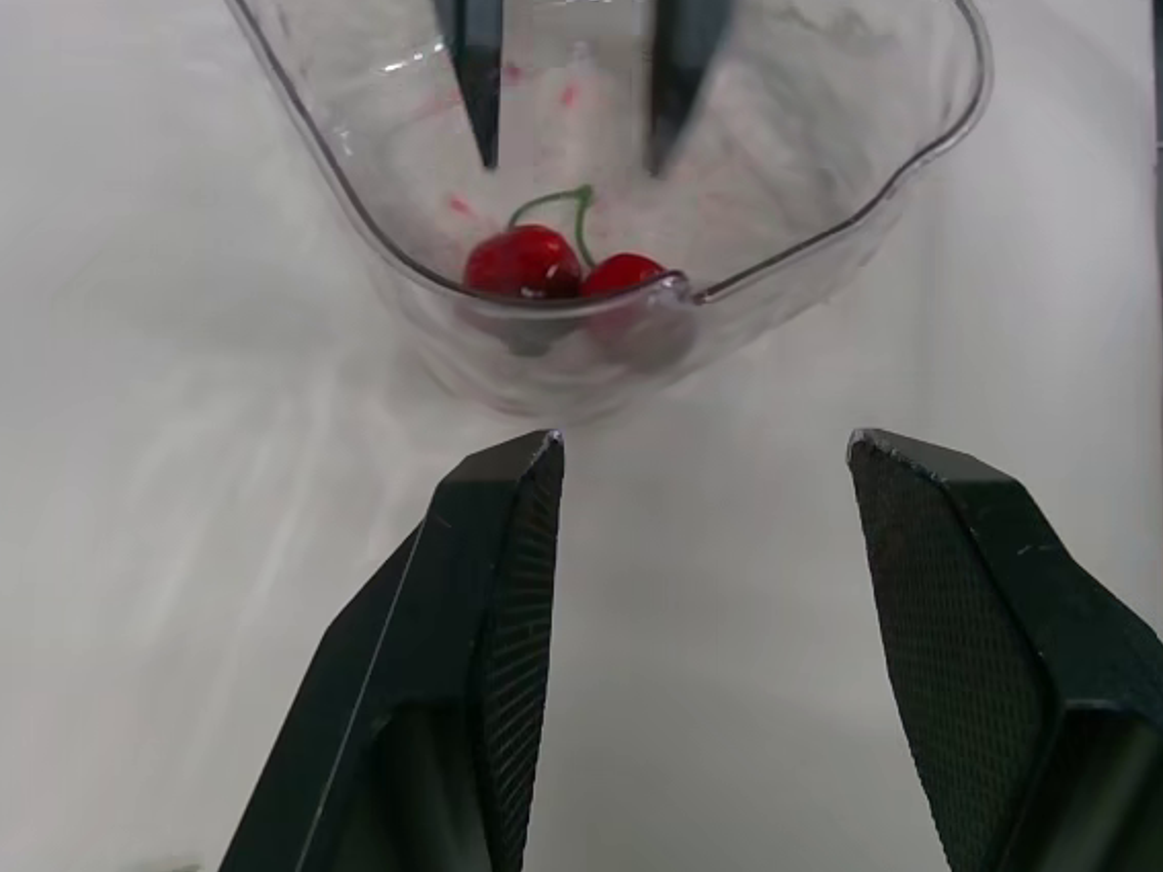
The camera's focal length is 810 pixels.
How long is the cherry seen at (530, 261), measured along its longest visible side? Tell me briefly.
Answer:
Roughly 2.9 centimetres at its longest.
